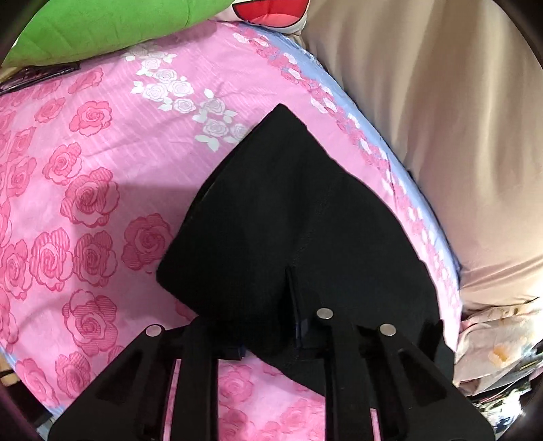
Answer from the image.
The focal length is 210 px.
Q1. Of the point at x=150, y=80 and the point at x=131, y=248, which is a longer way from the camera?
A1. the point at x=150, y=80

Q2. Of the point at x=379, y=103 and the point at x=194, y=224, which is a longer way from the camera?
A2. the point at x=379, y=103

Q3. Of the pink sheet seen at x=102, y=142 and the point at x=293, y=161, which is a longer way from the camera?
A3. the point at x=293, y=161

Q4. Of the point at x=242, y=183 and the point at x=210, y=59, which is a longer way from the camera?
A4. the point at x=210, y=59

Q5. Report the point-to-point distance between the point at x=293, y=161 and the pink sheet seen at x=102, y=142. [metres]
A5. about 0.152 meters

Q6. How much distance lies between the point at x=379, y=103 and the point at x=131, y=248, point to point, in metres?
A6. about 0.526 meters

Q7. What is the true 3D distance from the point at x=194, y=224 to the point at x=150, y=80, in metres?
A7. about 0.144 meters

